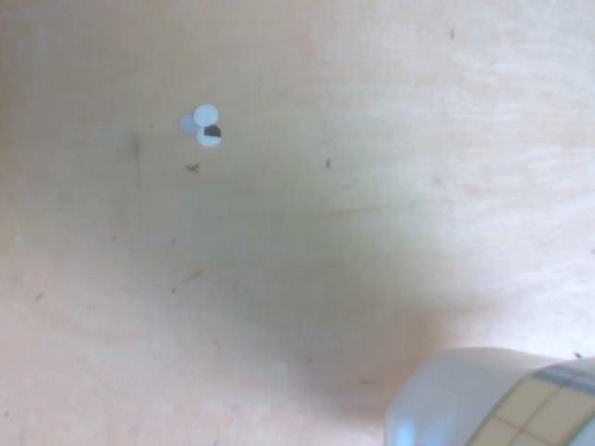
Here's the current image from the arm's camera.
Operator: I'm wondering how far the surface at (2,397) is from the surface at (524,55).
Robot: 22.9 centimetres.
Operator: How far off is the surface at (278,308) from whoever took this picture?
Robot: 21.1 centimetres.
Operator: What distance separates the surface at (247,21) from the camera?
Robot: 20.7 centimetres.
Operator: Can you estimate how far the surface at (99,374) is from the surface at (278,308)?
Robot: 7.0 centimetres.
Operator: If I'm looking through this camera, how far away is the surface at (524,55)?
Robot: 21.0 centimetres.
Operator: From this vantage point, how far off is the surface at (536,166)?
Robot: 21.2 centimetres.
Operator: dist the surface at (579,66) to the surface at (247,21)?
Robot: 12.4 centimetres.
